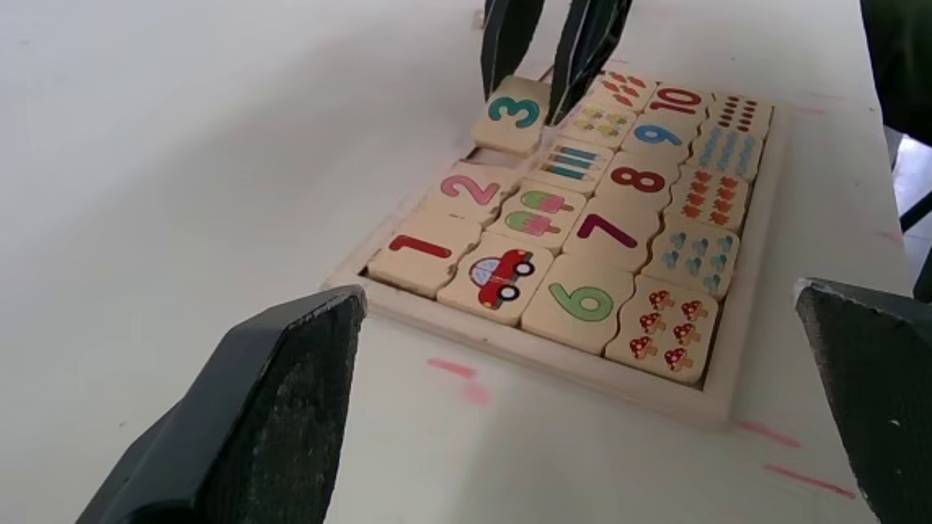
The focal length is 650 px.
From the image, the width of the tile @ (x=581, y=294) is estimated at 2.5 centimetres.
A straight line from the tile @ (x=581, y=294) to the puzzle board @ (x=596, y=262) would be 1.7 centimetres long.
